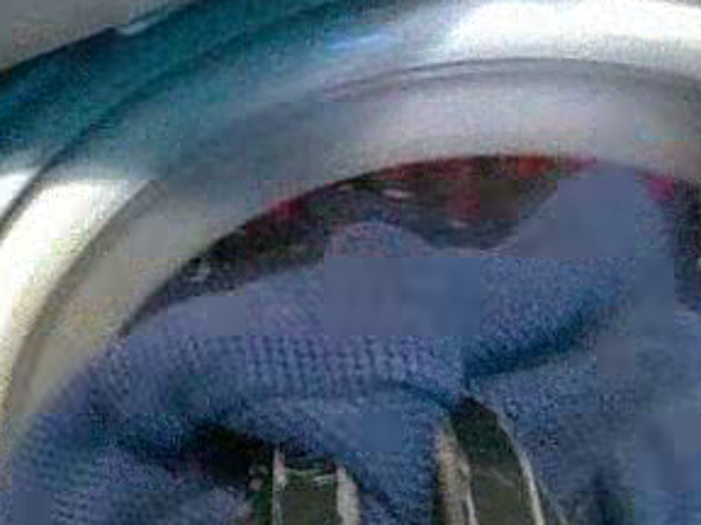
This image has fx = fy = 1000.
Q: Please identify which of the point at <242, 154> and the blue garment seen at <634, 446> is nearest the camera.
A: The blue garment seen at <634, 446> is the nearer one.
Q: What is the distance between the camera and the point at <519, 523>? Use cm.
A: 8.1 cm, roughly.
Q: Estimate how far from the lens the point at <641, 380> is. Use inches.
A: Depth: 4.4 in.
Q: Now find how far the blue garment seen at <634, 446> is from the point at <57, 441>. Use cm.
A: 6.1 cm or so.
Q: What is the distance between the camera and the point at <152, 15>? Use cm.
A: Around 37.8 cm.
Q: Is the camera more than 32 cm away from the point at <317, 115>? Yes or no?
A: Yes.
